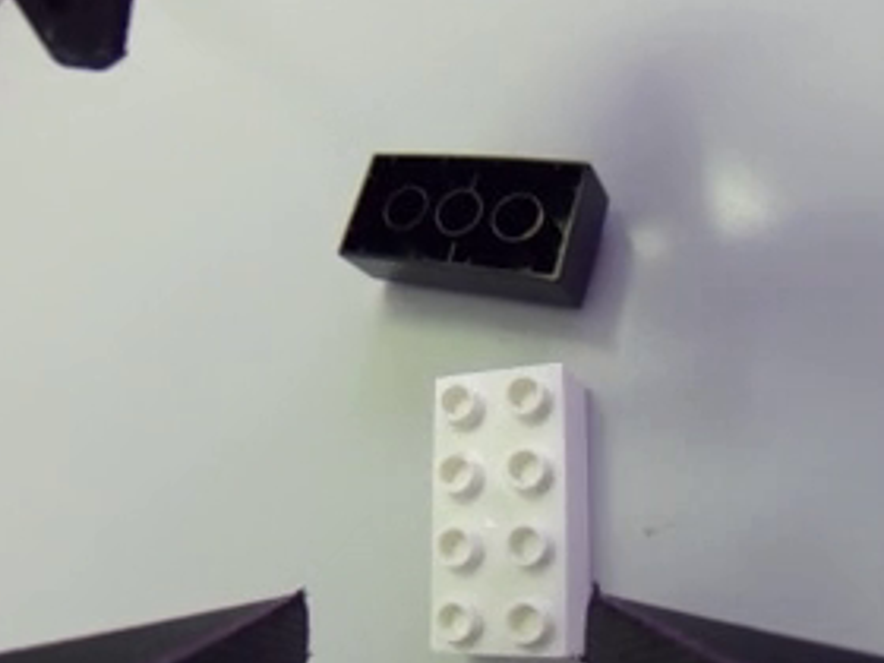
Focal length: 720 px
The white brick seen at (506, 509) is how far from the black brick seen at (475, 225)?
69mm
How much jaw opening does the white brick seen at (506, 509) require?
37mm
how long the white brick seen at (506, 509) in real life
67mm
